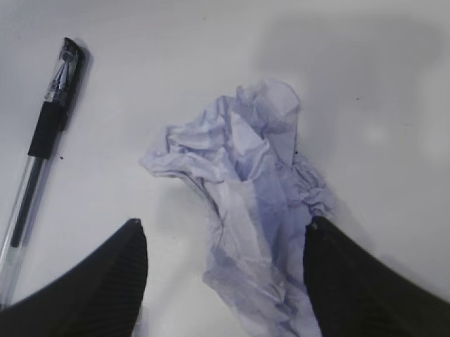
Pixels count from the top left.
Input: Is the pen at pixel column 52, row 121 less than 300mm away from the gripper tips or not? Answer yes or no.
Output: Yes.
